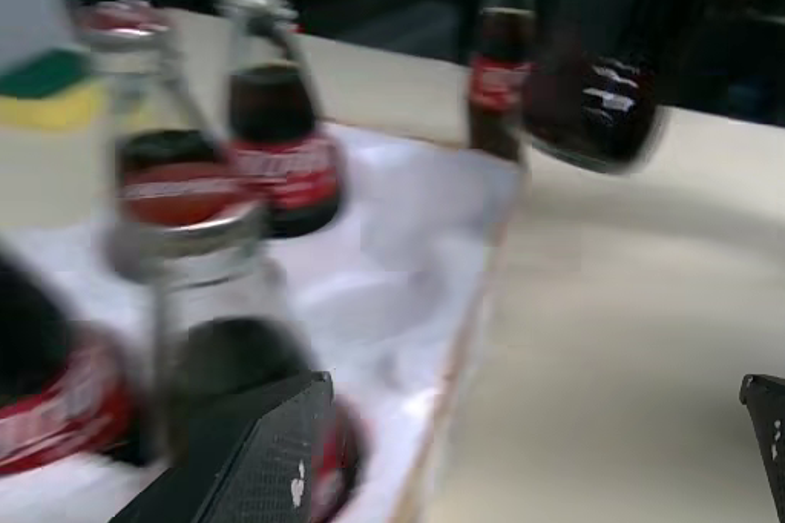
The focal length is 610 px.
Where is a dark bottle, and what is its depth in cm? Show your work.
Pixel: (284, 149)
Endpoints: (229, 117), (313, 90)
Size in pixels = √((313 - 229)² + (117 - 90)²) = 88 px
Real size ≈ 4.2 cm
Distance = focal length × real size / size in pixels = 610 × 4.2 / 88 = 29.1 cm
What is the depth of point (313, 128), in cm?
29.8
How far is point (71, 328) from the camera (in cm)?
18.7
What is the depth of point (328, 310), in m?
0.265
